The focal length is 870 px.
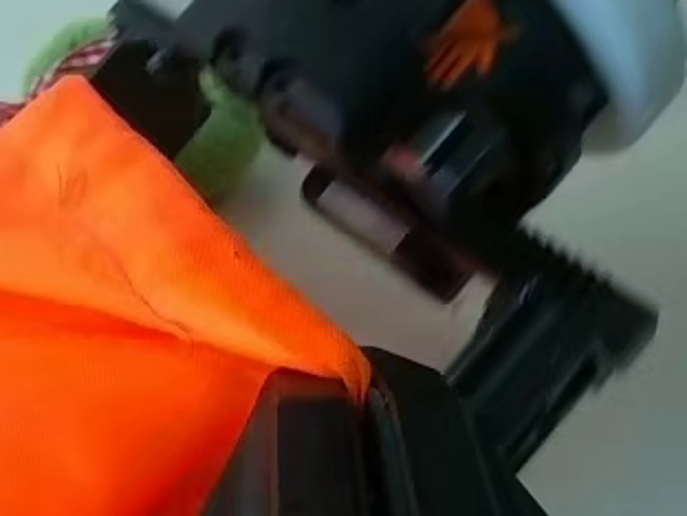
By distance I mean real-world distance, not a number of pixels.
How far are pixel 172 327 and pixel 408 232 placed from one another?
41 millimetres

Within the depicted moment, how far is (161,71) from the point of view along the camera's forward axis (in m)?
0.16

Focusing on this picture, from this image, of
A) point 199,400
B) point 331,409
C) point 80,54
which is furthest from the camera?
point 80,54

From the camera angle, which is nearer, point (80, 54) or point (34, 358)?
point (34, 358)

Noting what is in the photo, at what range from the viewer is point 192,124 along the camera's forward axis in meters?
0.17

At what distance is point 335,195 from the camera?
13.4 centimetres

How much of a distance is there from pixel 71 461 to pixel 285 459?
0.05 m

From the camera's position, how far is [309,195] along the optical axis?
139 millimetres

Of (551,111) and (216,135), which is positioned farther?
(216,135)

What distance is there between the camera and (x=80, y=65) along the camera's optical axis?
0.602ft

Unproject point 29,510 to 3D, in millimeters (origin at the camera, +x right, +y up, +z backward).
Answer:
(-42, -34, -111)

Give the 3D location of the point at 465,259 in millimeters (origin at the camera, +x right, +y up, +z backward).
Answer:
(18, 0, -129)

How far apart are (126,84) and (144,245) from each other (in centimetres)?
6.2

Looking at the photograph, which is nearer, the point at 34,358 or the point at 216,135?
the point at 34,358

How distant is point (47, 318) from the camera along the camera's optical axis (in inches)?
4.70

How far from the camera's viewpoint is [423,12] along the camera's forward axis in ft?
0.38

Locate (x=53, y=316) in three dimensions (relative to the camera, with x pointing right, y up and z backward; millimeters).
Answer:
(-41, -8, -119)

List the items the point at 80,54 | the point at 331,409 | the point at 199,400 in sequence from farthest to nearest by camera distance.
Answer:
the point at 80,54, the point at 199,400, the point at 331,409

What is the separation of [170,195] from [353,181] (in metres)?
0.03

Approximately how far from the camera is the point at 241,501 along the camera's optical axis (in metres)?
0.07

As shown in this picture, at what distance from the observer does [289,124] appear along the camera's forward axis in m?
0.13
